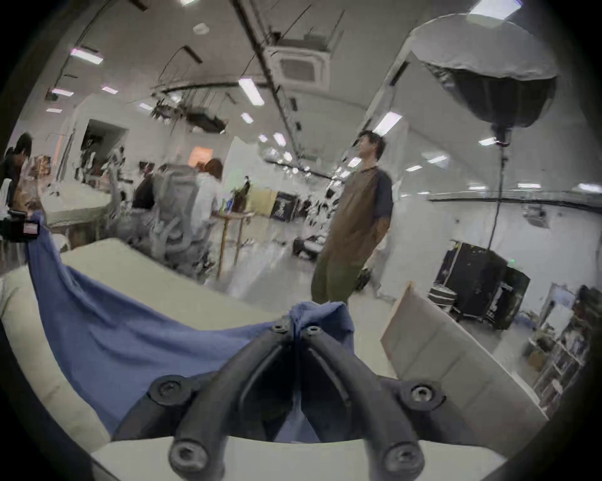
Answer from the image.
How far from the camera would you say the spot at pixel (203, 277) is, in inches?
Depth: 71.4 inches.
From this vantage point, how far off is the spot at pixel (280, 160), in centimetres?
710.0 centimetres.
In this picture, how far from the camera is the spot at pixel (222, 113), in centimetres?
The camera is 552.3 centimetres from the spot at pixel (222, 113).
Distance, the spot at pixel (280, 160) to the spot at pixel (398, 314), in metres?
Approximately 7.522 metres.
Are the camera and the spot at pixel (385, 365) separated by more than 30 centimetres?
yes
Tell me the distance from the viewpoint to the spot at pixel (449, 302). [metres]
Looks like 2.729 metres.
